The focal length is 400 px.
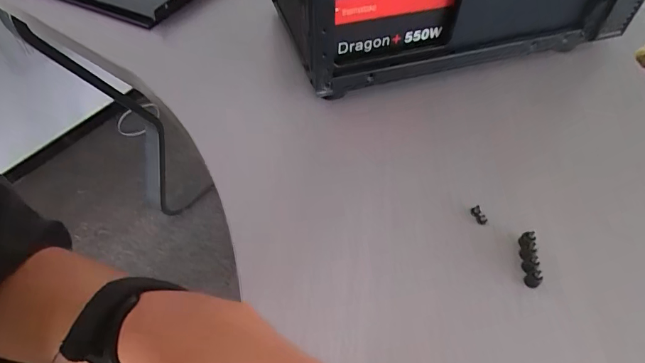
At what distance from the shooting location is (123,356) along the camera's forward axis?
175 millimetres

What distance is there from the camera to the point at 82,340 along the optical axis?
0.178 m

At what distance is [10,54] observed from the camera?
1150 mm

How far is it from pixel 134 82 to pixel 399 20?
0.282 meters

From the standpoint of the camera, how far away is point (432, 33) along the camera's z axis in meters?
0.378

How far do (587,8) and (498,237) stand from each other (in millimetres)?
278

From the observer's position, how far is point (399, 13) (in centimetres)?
35.2

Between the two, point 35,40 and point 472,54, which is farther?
point 35,40

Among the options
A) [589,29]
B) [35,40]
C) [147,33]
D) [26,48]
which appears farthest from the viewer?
[26,48]

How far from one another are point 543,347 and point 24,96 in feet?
4.630

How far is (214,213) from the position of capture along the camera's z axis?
3.847 feet

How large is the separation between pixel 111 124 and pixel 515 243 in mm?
1175

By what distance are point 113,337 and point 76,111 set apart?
1.193 metres

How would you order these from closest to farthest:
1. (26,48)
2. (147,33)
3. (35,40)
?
1. (147,33)
2. (35,40)
3. (26,48)

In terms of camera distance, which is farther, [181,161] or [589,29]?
[181,161]

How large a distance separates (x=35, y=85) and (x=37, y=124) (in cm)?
11.8

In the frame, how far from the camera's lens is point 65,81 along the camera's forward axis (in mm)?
1124

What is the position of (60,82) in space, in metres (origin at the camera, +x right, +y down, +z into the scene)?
(-0.746, -0.280, 1.130)

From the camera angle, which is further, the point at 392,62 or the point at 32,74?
the point at 32,74

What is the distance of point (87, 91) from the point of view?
3.658ft

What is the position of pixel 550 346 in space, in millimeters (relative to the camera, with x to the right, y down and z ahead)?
(143, 103, 249)

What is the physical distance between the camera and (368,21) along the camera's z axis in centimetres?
34.6

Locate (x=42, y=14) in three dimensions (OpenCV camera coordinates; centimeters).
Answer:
(-38.1, -22.7, 53.9)
